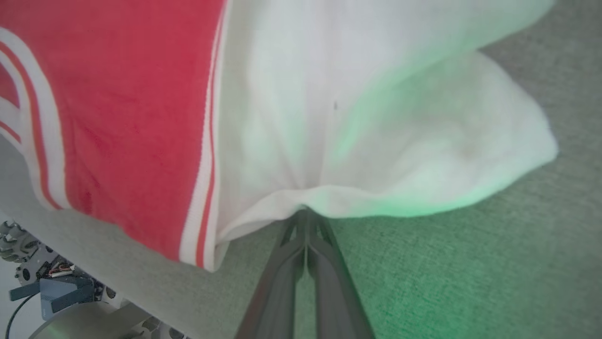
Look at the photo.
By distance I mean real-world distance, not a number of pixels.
Distance (the spot at (81, 325), the spot at (449, 309)):
376 millimeters
the spot at (492, 253) observed depth:
83 millimeters
the spot at (497, 300) distance from the spot at (542, 48):
89 millimeters
the spot at (532, 211) camera depth:
79 millimeters
camera depth of the spot at (542, 48):
68 millimeters
